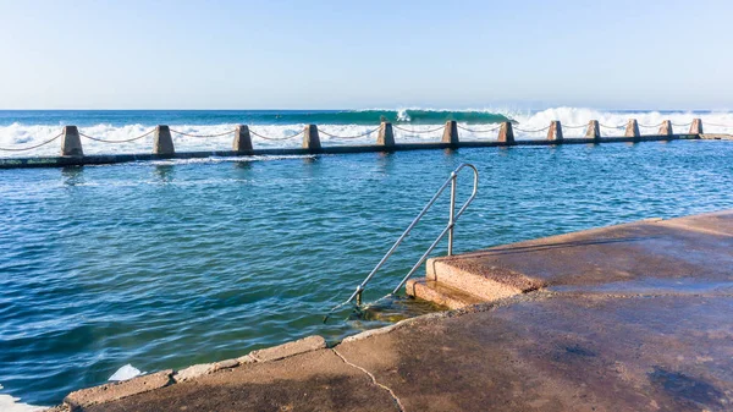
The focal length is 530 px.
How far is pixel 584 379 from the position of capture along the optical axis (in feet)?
10.0

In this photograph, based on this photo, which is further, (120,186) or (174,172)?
(174,172)

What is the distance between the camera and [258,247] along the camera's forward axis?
316 inches

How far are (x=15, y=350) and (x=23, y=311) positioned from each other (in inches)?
39.3

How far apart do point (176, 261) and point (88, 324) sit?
2022 millimetres

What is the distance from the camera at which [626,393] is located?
114 inches

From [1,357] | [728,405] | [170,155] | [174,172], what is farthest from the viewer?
[170,155]

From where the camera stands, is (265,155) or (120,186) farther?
(265,155)

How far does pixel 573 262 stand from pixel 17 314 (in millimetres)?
5906

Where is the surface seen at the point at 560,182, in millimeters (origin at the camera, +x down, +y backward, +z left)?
(-663, -15117, -5531)

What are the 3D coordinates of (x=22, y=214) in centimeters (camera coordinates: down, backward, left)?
(17, -1038, 674)

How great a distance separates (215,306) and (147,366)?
1.33m

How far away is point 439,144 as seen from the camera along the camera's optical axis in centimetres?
2511

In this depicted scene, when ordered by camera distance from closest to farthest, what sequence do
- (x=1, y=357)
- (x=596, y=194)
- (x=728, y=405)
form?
(x=728, y=405) → (x=1, y=357) → (x=596, y=194)

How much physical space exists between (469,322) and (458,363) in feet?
2.40

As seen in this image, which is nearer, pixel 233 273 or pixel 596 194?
pixel 233 273

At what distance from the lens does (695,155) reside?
23953 mm

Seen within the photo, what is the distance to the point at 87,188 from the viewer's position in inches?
525

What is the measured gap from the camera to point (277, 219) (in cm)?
994

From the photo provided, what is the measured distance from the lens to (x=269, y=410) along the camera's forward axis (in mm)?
2756

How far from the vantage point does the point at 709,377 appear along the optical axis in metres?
3.10

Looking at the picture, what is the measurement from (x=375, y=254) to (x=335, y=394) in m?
4.77

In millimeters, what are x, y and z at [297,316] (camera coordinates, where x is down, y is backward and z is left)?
(1168, -5621, 733)
